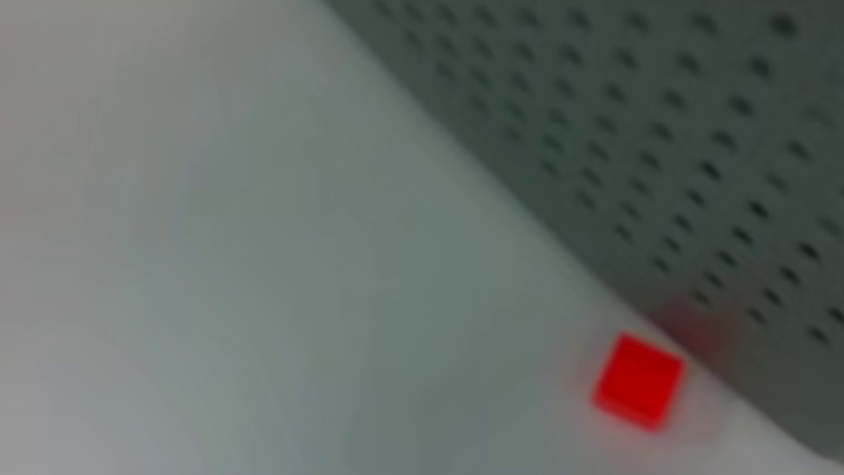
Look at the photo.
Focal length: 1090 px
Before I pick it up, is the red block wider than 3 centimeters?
no
